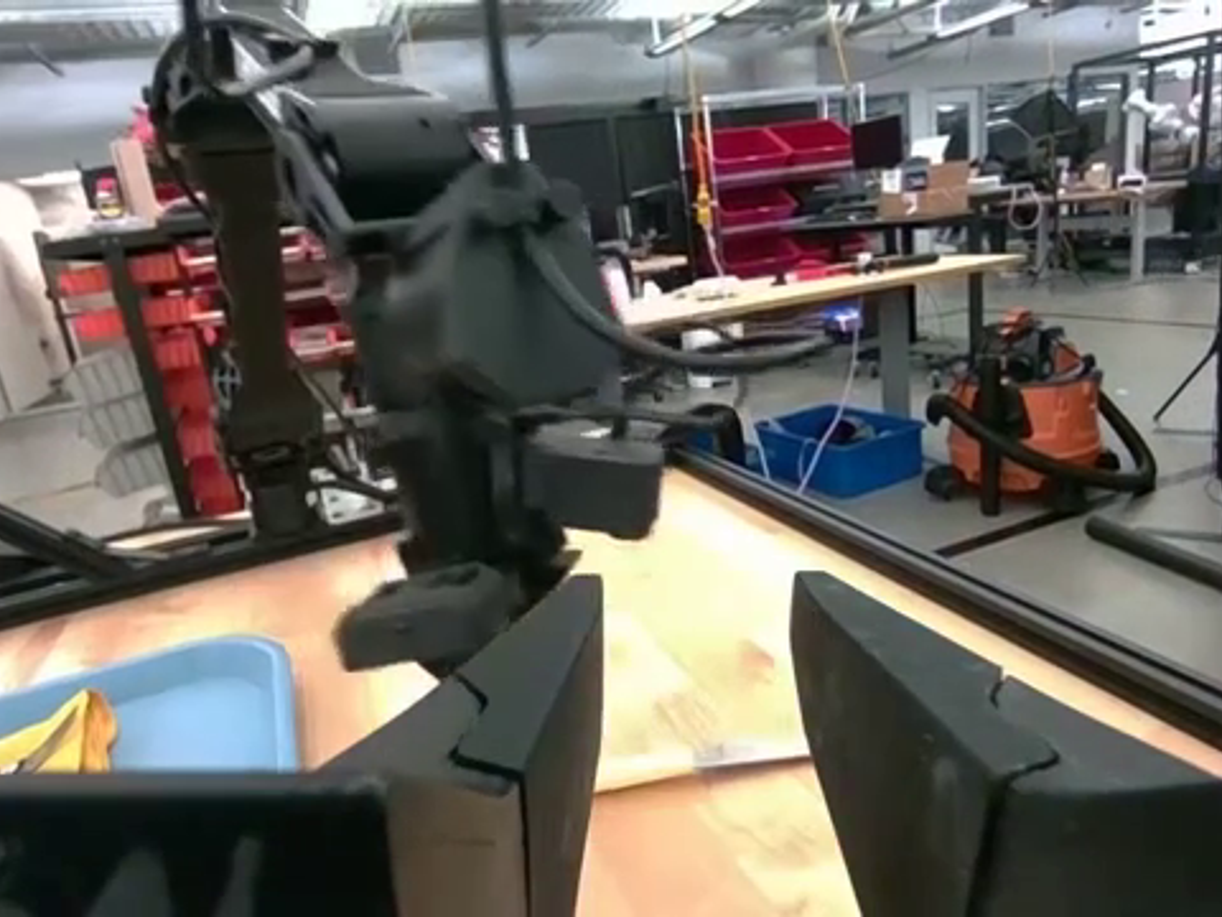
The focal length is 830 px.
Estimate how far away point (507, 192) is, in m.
0.269
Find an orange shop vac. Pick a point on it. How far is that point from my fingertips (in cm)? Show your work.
Where the fingertips would meet: pixel (694, 602), depth ≈ 10.9 cm
Orange shop vac: pixel (1022, 406), depth ≈ 242.0 cm
Ahead = object depth - fingertip depth = 242.0 - 10.9 = 231.1 cm
Right of the fingertips ≈ 119.3 cm
Down from the fingertips ≈ -18.2 cm
Total distance = √(ahead² + right² + down²) = √(231.1² + 119.3² + (-18.2)²) = 260.7 cm
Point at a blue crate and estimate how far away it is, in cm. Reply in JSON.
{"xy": [861, 467], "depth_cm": 287.9}
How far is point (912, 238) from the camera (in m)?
3.621
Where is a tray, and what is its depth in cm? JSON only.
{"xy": [199, 696], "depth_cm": 50.1}
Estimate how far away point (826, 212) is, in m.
3.637
